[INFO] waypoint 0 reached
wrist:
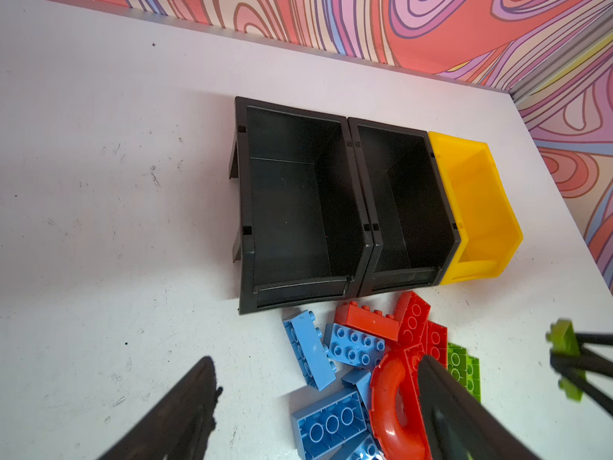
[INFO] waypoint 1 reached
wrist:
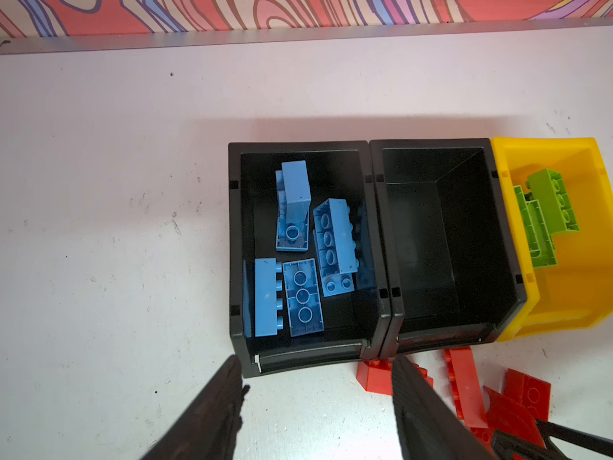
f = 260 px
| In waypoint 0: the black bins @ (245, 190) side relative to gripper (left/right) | left |
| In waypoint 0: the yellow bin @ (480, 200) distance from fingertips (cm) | 40.0 |
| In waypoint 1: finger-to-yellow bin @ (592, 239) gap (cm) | 35.0 |
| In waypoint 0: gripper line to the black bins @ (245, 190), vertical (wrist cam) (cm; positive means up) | 1.5 |
